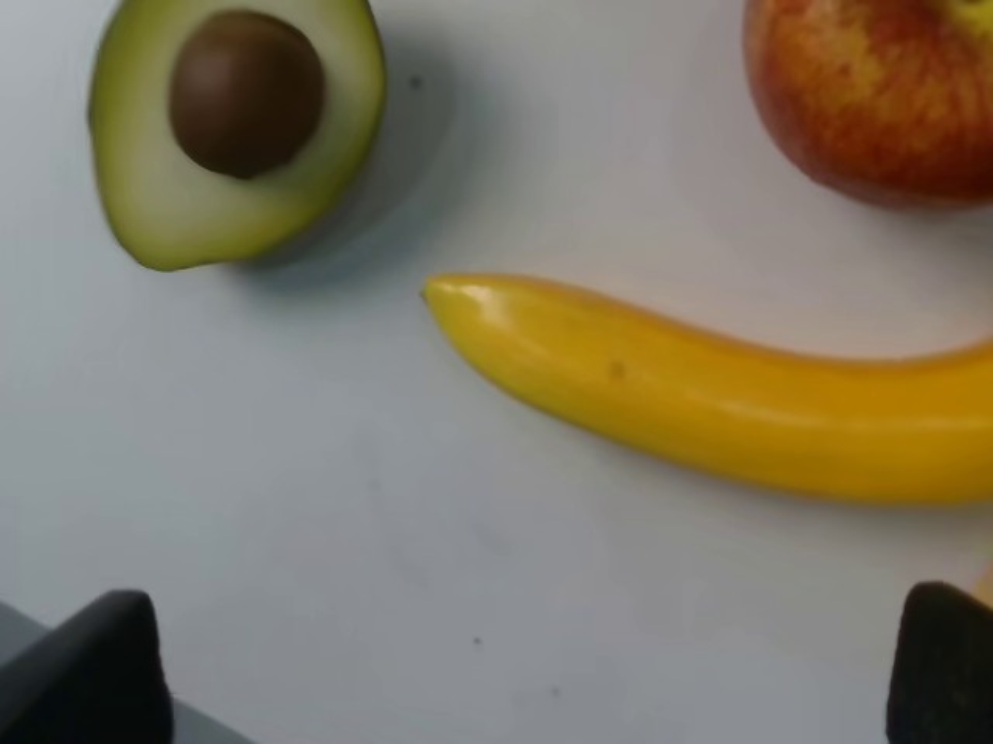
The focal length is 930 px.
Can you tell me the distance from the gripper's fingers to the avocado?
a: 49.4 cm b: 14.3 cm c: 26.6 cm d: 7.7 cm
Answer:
b
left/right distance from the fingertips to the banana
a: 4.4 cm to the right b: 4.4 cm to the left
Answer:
a
